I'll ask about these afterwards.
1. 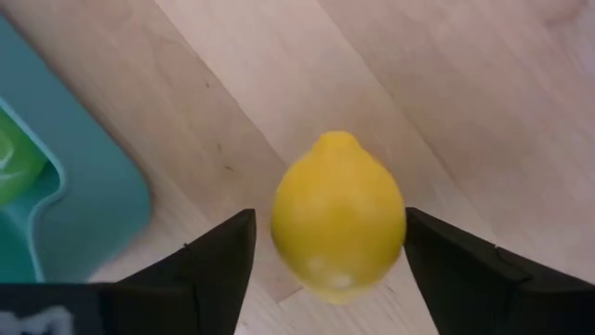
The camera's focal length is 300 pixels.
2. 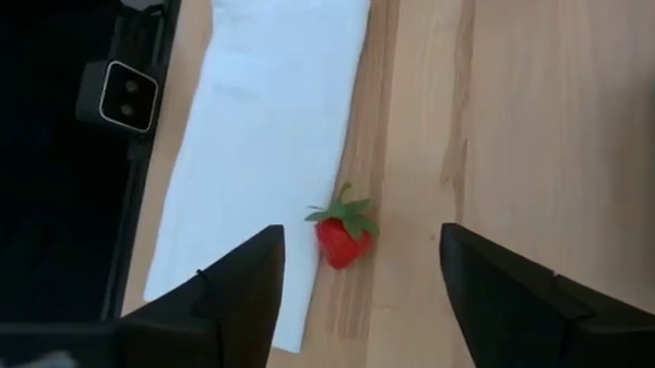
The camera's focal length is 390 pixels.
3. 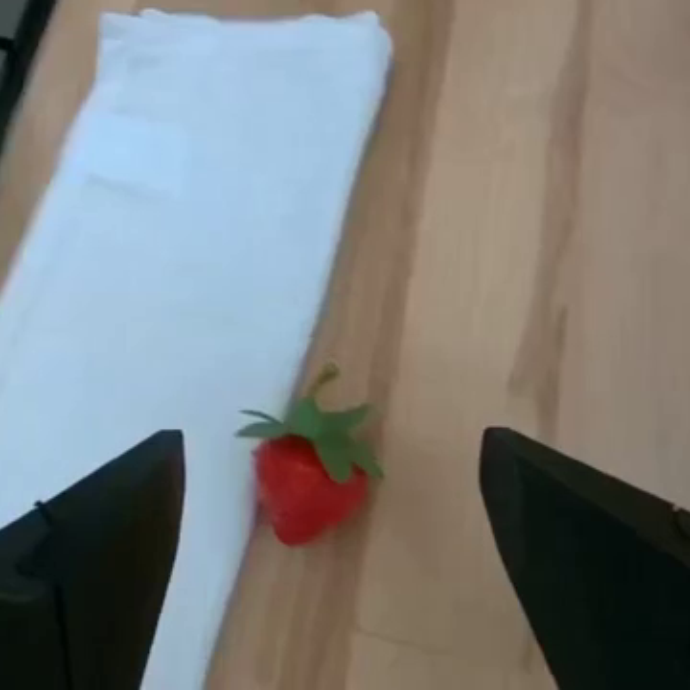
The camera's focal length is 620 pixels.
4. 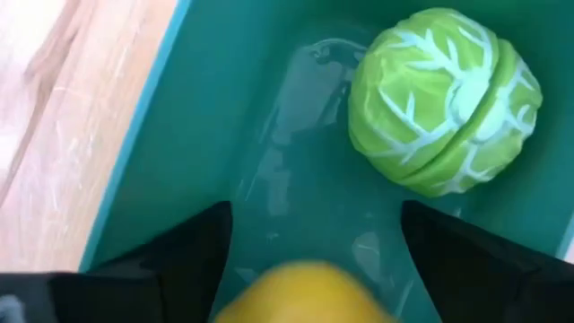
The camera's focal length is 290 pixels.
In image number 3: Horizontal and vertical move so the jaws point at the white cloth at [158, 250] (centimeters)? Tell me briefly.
You'd go 5.2 cm to the left and 1.0 cm up.
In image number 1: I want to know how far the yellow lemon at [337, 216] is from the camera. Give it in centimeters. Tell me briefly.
8.6 cm.
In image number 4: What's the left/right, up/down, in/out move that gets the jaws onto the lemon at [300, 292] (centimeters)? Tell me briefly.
Shift 0.7 cm to the left, 0.7 cm down and 3.2 cm back.
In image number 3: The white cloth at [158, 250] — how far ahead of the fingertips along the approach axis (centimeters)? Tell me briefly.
That'd be 12.6 cm.
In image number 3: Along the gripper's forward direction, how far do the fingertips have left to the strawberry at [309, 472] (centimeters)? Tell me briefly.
4.9 cm or so.
